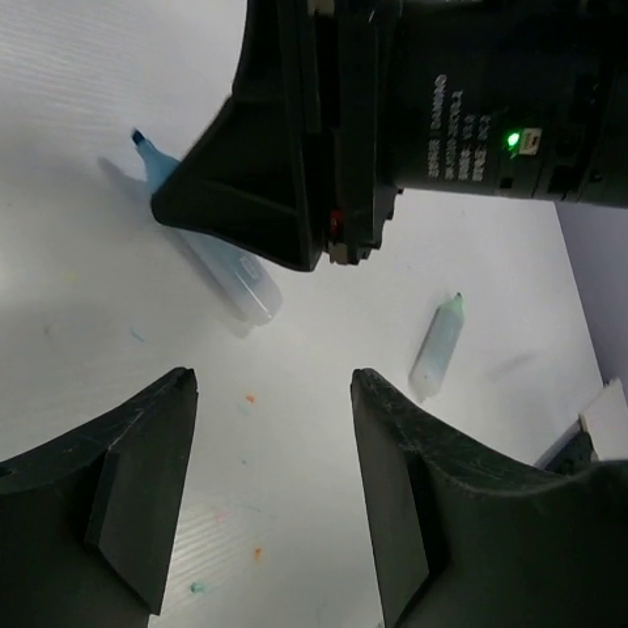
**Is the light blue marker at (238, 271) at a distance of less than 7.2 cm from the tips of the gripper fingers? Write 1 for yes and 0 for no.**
0

